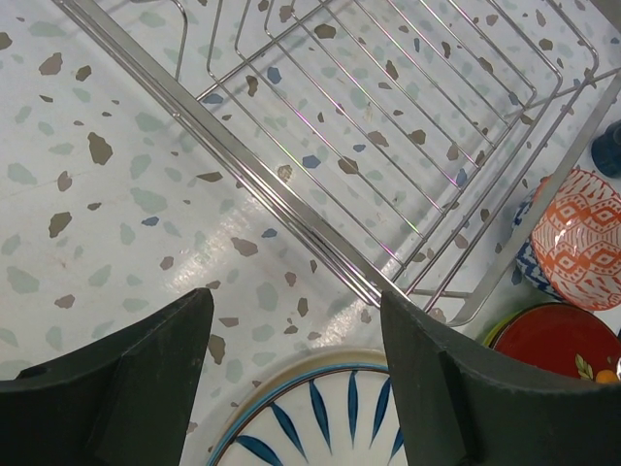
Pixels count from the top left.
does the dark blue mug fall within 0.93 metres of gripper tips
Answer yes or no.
Yes
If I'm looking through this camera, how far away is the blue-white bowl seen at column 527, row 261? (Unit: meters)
0.30 metres
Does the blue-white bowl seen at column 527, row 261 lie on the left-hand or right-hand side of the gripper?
Right
